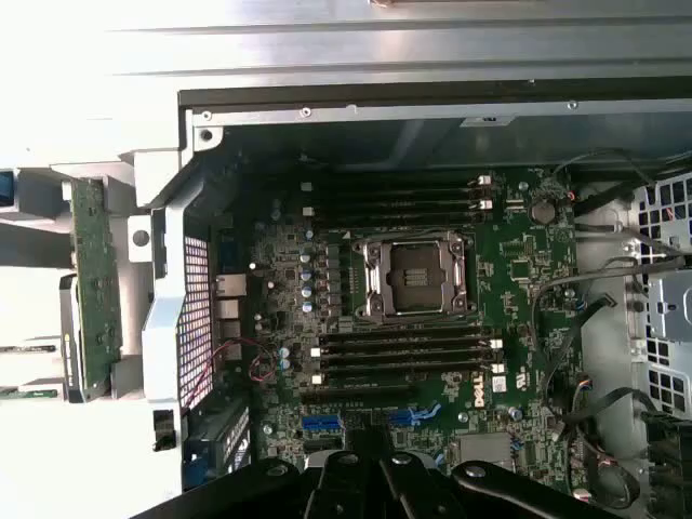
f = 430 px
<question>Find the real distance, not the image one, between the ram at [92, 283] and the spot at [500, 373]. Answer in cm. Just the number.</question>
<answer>33.0</answer>
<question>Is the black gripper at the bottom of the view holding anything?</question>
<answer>No, the gripper doesn't appear to be holding anything.</answer>
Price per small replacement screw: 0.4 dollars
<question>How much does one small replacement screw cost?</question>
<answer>One small replacement screw costs 0.4 dollars.</answer>
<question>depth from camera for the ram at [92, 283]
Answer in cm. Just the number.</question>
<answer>30.9</answer>
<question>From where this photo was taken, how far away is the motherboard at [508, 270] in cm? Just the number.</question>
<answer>36.4</answer>
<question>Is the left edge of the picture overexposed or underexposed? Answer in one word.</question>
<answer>Overexposed</answer>
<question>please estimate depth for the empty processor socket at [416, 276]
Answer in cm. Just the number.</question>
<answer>35.9</answer>
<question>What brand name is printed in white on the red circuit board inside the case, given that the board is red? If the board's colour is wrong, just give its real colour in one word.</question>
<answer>Green</answer>
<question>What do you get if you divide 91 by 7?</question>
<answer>Dividing 91 by 7 gives 13.</answer>
